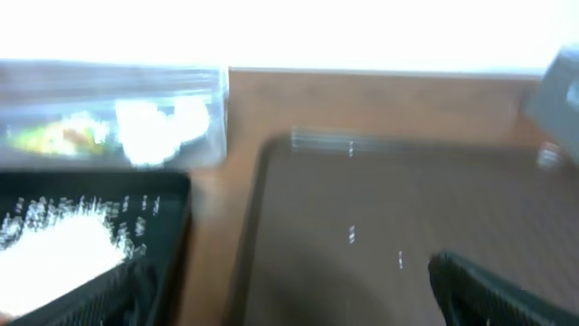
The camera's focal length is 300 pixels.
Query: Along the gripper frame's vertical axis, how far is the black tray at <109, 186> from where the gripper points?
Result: Move the gripper 82 millimeters down.
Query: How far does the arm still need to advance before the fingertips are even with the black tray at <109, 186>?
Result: The black tray at <109, 186>: 190 millimeters.
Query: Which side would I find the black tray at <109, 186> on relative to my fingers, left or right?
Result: Left, I think.
